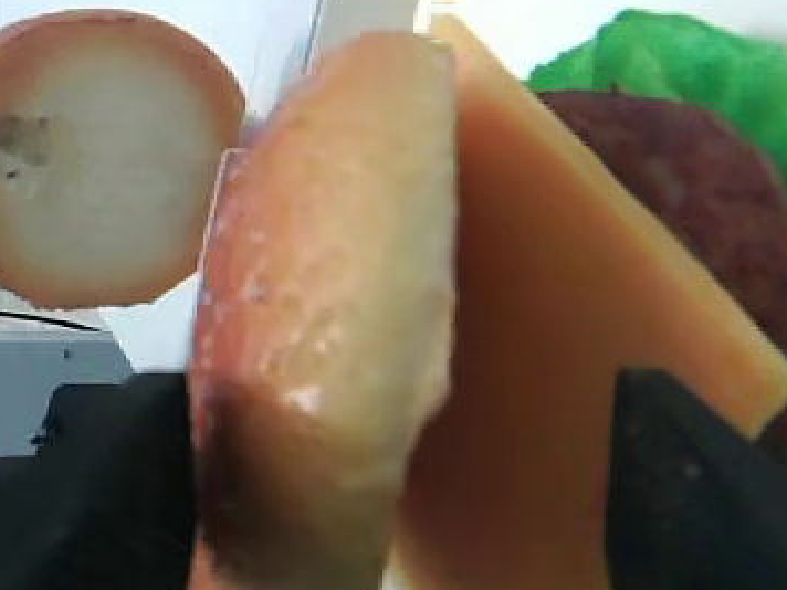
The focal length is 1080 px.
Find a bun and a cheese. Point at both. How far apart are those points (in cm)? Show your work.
Bun: pixel (82, 129), depth ≈ 31.5 cm
Cheese: pixel (580, 290), depth ≈ 12.7 cm
Offset across the image ≈ 11.9 cm
Depth offset = 31.5 − 12.7 = 18.8 cm
Straight-line distance = √(offset across the image² + depth offset²) = √(11.9² + 18.8²) = 22.2 cm
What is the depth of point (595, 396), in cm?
12.4
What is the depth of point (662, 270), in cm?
12.3
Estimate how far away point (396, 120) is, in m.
0.112
